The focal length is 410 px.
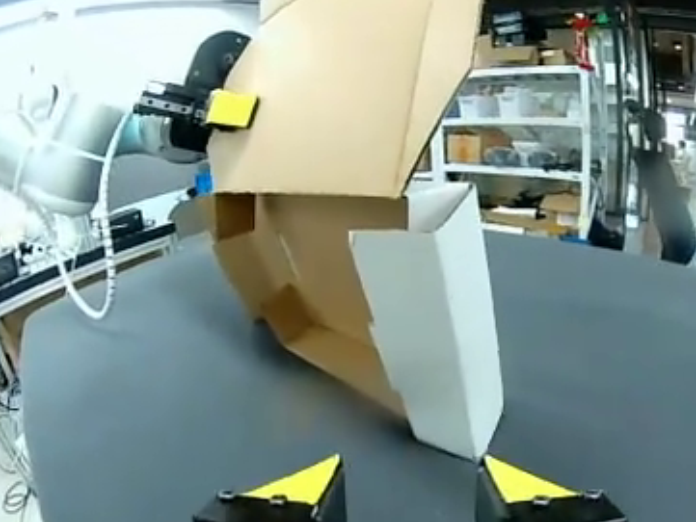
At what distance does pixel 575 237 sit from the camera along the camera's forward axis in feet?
7.780

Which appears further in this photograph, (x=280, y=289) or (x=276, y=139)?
(x=280, y=289)

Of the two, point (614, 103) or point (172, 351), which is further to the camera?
point (614, 103)

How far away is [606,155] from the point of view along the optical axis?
228.3 centimetres

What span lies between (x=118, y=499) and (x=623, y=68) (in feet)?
9.270

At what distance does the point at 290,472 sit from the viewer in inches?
7.65

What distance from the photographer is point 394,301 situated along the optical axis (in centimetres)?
16.8

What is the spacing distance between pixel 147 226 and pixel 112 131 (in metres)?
1.109

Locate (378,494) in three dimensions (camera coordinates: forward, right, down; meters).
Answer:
(0.173, 0.012, 0.112)

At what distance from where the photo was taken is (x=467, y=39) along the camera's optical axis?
12.5 centimetres

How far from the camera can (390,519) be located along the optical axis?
157mm

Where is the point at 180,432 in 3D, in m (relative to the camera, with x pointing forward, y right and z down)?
(0.237, -0.116, 0.108)

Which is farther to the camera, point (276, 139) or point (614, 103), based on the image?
point (614, 103)

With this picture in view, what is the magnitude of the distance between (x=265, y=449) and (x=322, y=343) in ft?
0.365

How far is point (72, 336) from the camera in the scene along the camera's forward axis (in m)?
0.429

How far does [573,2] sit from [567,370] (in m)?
4.494

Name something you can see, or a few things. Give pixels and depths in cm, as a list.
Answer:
- lid (355,72): 16.9 cm

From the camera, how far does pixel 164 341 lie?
1.243 ft
